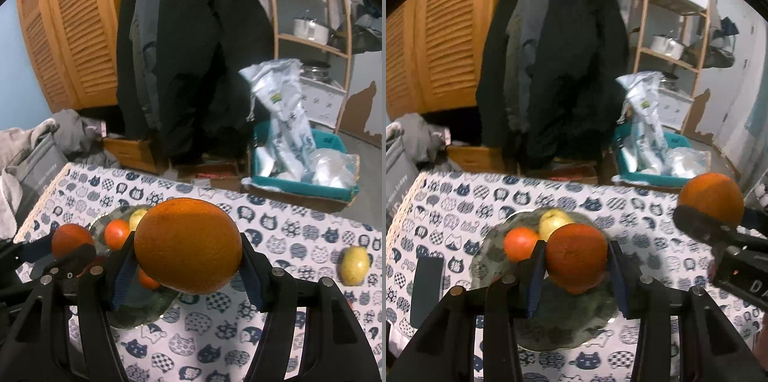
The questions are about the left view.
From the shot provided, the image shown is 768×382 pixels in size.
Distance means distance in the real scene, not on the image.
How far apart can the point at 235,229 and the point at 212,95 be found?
53.7 centimetres

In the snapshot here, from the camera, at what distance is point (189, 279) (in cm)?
8.2

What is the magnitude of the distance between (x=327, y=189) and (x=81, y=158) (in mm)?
1022

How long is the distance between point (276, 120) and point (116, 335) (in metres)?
0.60

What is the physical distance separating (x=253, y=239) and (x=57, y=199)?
0.56 meters

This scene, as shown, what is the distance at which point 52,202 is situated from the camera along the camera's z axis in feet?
1.47

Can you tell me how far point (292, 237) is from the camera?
0.31 meters

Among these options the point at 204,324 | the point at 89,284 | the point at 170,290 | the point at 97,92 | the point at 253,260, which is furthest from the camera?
the point at 97,92

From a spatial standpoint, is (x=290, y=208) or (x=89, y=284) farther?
(x=290, y=208)

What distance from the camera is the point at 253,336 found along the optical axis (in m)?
0.21

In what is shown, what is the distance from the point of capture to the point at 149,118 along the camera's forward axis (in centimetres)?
57.8

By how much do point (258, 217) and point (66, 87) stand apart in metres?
1.03

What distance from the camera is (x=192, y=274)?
82mm

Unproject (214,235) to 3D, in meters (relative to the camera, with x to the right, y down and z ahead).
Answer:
(0.012, 0.021, 0.086)

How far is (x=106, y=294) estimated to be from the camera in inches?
2.44

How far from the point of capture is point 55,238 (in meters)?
0.13

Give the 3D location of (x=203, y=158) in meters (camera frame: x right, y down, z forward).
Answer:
(0.060, -0.157, 0.875)

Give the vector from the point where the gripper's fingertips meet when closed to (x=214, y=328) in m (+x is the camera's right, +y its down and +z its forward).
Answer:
(0.040, 0.178, 0.090)

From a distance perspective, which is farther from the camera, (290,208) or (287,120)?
(287,120)

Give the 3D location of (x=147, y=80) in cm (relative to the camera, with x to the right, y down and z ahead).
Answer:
(-12.6, -32.8, 45.5)

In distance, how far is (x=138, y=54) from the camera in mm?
403

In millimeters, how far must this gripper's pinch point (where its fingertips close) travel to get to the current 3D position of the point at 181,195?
276

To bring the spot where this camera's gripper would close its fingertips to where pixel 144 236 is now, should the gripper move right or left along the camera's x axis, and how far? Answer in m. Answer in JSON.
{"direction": "left", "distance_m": 0.023}

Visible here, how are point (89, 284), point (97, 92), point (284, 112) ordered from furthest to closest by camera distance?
point (97, 92) → point (284, 112) → point (89, 284)

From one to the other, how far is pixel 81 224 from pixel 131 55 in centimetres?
51.6

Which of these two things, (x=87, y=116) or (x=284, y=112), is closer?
(x=284, y=112)

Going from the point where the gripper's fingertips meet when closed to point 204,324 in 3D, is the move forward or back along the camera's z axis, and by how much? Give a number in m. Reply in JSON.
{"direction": "forward", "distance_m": 0.097}
